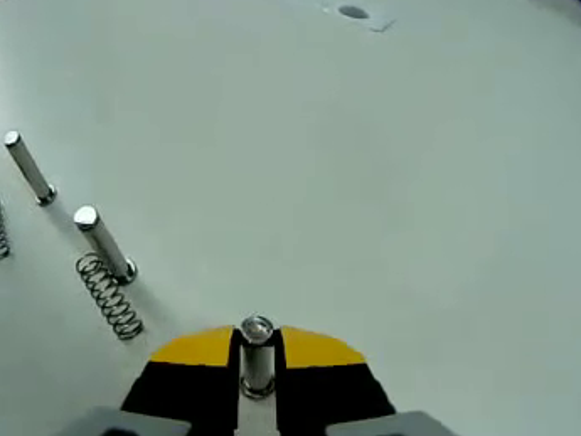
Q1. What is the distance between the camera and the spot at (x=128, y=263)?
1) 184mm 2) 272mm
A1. 1) 184mm

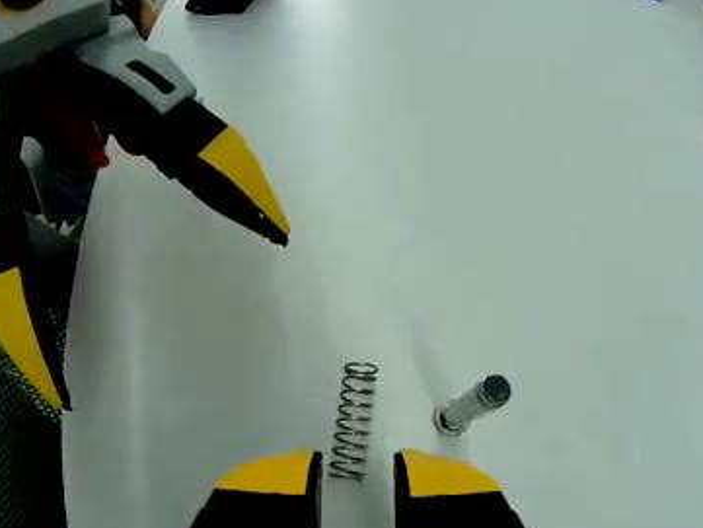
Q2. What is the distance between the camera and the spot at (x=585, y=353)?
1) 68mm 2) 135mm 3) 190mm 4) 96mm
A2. 3) 190mm

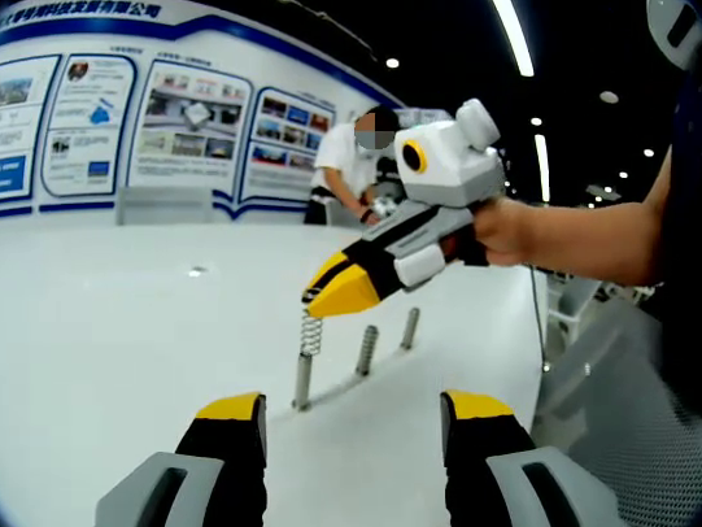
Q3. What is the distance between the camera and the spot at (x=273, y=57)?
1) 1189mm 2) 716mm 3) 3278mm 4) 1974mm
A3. 4) 1974mm

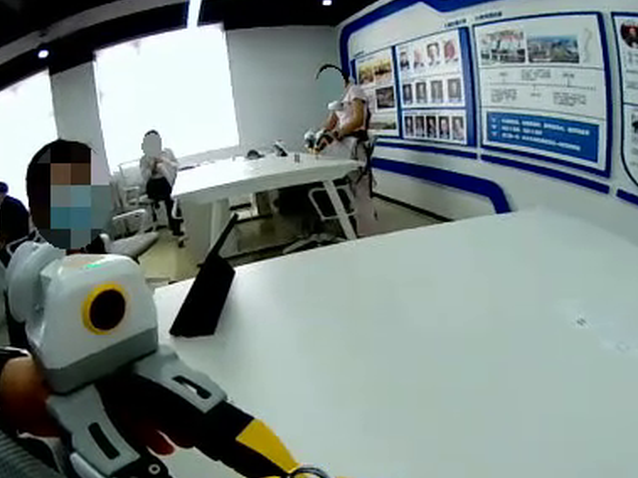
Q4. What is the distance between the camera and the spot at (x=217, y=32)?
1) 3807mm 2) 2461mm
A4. 1) 3807mm

